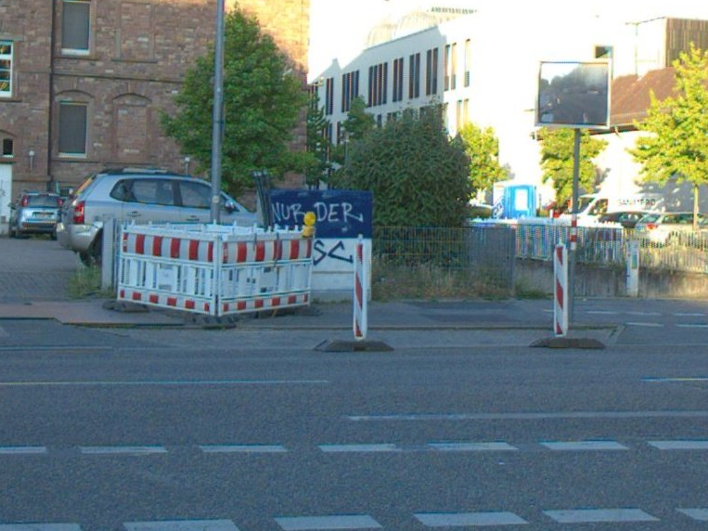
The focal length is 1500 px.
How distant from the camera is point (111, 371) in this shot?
531 inches

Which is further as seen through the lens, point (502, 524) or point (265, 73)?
point (265, 73)

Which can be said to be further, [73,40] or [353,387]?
[73,40]

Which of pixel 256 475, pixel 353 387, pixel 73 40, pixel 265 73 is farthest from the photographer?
pixel 73 40

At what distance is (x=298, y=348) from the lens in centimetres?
1690

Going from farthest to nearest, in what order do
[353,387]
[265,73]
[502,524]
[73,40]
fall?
1. [73,40]
2. [265,73]
3. [353,387]
4. [502,524]

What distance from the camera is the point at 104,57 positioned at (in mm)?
58235

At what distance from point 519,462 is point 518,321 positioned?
11851 millimetres

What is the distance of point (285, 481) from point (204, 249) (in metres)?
11.6

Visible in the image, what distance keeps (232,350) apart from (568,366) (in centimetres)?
374

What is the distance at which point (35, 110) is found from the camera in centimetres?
5703

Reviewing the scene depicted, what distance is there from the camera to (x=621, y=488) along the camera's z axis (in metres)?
7.84

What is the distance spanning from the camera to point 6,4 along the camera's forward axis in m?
56.5

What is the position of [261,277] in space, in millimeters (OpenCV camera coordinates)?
(-1213, 147, 19713)

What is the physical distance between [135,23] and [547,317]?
4053 centimetres

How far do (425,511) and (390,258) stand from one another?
1844cm

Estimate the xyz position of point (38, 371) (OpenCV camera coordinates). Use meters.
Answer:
(-2.78, 0.89, 13.29)

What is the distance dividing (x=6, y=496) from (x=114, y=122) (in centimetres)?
5232

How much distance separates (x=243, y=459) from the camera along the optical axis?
326 inches

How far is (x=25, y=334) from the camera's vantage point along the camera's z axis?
1695cm

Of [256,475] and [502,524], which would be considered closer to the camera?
[502,524]

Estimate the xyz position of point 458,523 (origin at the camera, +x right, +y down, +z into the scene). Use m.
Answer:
(0.48, 1.12, 6.89)

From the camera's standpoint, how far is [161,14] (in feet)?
193
